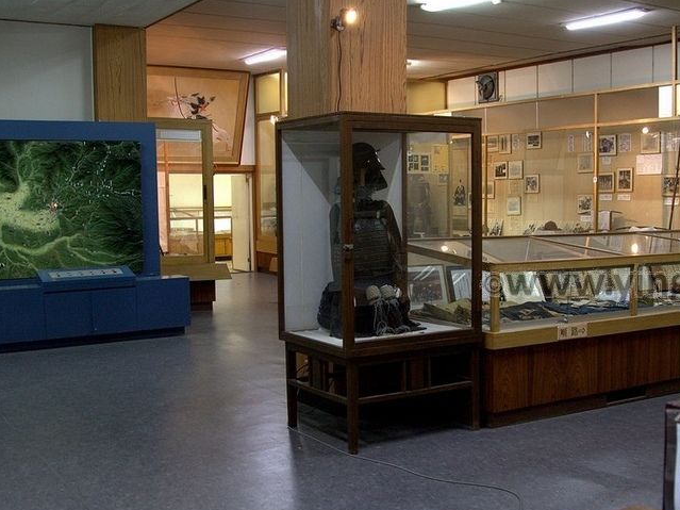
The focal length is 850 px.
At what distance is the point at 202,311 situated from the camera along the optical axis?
10939mm

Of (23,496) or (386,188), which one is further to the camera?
(386,188)

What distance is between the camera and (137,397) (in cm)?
645

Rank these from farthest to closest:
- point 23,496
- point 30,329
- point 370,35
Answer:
point 30,329 → point 370,35 → point 23,496

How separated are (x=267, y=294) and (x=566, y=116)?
519cm

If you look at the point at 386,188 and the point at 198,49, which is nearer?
the point at 386,188

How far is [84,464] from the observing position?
4.86 metres

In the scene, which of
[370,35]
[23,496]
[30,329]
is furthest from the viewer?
[30,329]

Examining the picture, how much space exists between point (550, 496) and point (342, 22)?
3.06m

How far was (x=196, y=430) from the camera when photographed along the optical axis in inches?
216

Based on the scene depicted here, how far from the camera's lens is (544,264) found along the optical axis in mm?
5511

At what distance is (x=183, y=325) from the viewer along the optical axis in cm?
923

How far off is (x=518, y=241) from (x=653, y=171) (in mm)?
6055

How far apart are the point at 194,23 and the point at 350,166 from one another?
6.31 m

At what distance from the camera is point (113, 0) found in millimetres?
8720

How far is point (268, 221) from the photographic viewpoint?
15321mm

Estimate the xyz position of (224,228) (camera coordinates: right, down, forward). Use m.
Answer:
(-2.17, -0.50, 16.14)

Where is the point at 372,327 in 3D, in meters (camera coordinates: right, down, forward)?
(0.20, 0.44, 5.14)

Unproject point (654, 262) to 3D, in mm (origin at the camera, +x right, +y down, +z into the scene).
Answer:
(2275, 53, 6025)

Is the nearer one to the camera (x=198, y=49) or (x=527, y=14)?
(x=527, y=14)

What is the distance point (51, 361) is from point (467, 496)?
5018 millimetres

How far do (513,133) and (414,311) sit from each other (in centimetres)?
854

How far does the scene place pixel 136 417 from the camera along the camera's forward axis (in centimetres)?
585
